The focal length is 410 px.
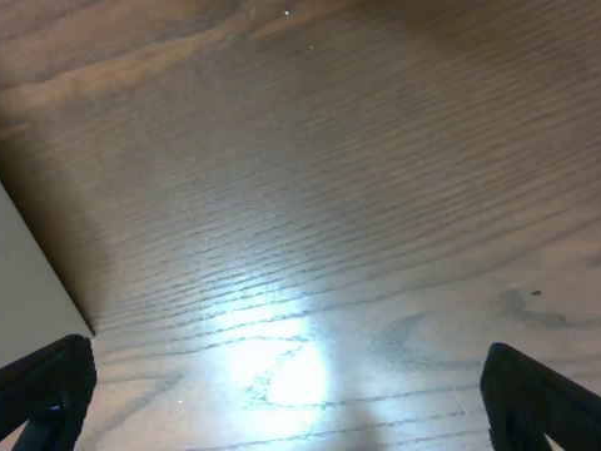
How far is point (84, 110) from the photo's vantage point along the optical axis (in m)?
0.229

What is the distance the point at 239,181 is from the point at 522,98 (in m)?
0.159

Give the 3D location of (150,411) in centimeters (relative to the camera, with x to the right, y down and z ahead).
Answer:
(-10.5, 13.0, 27.8)

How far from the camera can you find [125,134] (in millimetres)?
231

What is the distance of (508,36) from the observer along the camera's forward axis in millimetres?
211

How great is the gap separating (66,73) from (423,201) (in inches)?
8.50

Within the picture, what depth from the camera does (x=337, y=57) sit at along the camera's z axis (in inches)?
8.54

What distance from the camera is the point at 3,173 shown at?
24.0 centimetres

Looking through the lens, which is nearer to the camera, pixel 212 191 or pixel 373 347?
pixel 212 191

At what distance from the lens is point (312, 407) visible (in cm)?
27.2

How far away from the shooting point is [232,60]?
0.219 meters

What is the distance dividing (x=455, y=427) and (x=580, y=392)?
232 mm

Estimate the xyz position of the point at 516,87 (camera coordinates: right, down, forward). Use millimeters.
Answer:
(113, -73, 217)

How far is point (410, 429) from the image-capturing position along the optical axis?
0.273 metres

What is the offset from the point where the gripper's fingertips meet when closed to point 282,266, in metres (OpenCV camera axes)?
(-0.007, -0.010, 0.153)

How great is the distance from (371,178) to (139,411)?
0.224 metres

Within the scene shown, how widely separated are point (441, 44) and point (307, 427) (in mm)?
250

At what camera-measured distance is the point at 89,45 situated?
0.720ft

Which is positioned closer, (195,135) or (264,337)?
(195,135)

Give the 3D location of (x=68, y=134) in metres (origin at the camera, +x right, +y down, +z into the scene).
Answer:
(-0.137, -0.054, 0.232)

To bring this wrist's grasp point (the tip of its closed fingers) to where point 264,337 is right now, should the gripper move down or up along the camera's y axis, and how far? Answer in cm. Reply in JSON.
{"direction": "down", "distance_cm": 3.7}

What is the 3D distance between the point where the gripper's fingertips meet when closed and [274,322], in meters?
0.165

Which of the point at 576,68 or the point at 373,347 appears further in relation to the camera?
the point at 373,347

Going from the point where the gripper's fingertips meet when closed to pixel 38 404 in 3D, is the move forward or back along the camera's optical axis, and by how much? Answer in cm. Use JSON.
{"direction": "back", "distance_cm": 2.1}

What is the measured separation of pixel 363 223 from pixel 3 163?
22.2 cm
